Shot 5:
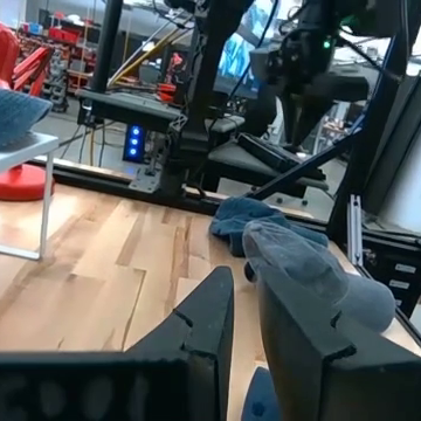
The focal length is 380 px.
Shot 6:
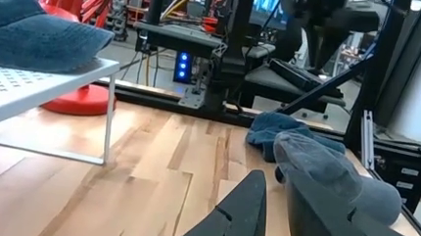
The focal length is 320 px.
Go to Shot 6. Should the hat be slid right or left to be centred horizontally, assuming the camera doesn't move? left
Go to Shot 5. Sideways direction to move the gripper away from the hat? left
